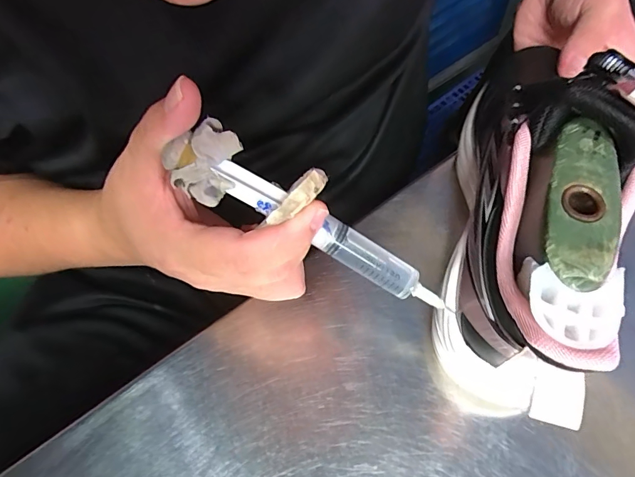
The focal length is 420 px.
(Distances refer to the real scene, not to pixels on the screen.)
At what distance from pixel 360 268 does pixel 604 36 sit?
0.222m

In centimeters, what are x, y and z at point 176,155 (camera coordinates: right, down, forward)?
(-6.2, -3.7, 18.4)

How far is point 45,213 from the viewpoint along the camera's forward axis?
0.257 meters

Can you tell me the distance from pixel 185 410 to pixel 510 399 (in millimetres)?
176

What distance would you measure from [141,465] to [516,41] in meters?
0.388

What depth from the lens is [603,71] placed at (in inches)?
6.55

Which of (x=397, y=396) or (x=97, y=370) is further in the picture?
(x=97, y=370)

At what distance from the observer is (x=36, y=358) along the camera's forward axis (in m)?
0.317

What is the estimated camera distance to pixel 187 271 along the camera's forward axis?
0.201 m

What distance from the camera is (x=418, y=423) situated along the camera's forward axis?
0.741 ft

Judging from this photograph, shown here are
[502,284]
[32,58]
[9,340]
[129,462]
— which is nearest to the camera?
[502,284]

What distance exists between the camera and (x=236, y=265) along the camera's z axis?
0.594ft

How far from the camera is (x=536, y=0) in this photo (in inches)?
12.17

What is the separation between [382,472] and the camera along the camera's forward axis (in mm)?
214

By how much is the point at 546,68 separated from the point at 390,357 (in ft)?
0.696

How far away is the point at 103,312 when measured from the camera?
347mm

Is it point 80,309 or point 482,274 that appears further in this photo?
point 80,309

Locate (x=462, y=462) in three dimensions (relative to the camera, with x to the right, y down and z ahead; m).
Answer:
(0.075, 0.116, 0.214)

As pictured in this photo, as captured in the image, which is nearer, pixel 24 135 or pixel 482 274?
pixel 482 274

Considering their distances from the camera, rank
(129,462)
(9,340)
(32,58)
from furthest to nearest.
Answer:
1. (9,340)
2. (129,462)
3. (32,58)

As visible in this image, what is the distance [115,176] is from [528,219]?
0.194 m

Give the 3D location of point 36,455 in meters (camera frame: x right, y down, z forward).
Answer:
(-0.156, 0.120, 0.234)

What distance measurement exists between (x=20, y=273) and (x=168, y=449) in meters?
0.167
